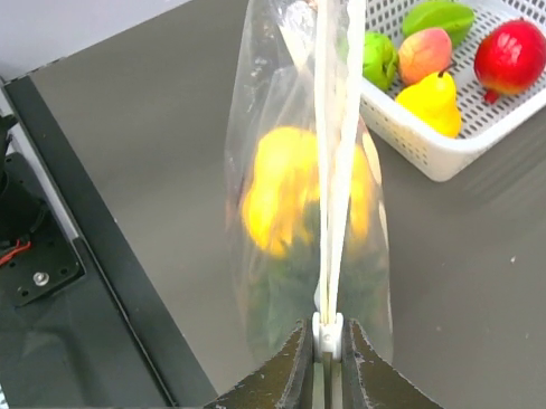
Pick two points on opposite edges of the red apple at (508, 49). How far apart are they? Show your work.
Real span ≈ 7.4 cm
Opposite edges: (500, 26), (523, 91)
Span in the image = sqrt((523 - 500)^2 + (91 - 26)^2) = 69 px
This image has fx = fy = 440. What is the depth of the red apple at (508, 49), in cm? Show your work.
Depth = focal length * real span / span in the image = 440 * 7.4 / 69 = 47.2 cm
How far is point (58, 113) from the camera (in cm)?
55.1
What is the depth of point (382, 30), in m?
0.539
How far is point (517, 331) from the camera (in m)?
0.402
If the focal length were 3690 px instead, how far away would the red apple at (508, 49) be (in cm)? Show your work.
Depth = focal length * real span / span in the image = 3690 * 7.4 / 69 = 395.7 cm
